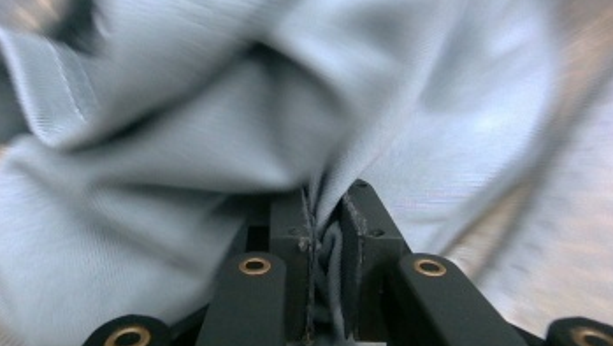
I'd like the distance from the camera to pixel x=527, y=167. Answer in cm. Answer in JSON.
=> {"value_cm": 17.6}
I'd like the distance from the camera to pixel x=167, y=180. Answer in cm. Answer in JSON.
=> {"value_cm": 9.9}
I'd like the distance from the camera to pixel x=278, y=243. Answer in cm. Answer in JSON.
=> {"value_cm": 8.2}
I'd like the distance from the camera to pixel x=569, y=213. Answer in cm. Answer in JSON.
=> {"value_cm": 17.4}
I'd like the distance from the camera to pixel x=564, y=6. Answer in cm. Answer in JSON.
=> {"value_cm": 18.8}
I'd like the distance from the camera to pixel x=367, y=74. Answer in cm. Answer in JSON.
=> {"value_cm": 9.7}
